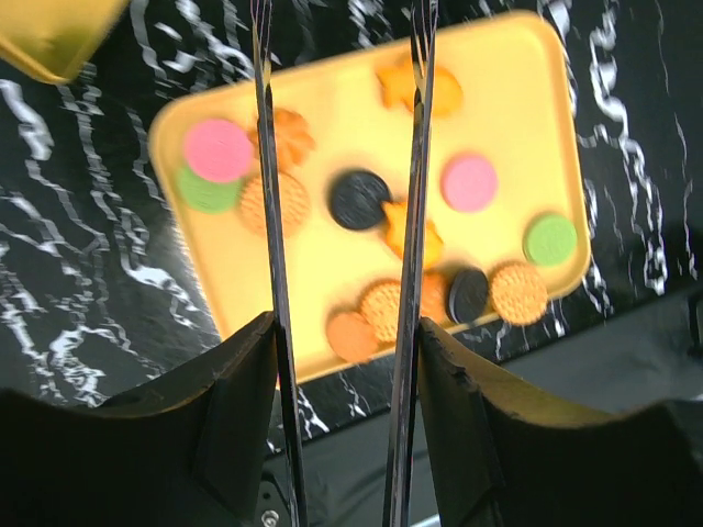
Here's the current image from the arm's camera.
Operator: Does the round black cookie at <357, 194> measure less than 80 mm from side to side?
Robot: Yes
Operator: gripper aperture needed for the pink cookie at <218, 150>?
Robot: 44 mm
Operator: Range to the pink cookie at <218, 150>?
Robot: 290 mm
